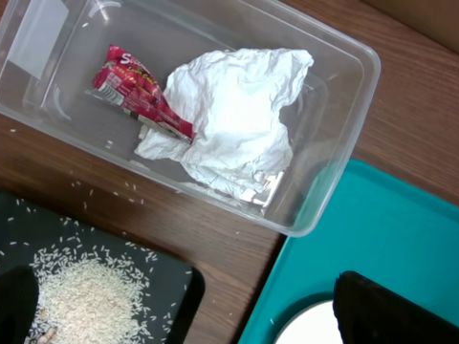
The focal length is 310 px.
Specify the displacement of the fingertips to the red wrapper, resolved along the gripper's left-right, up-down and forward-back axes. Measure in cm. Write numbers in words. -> Seven centimetres to the left, then one centimetre up, then twenty-eight centimetres forward.
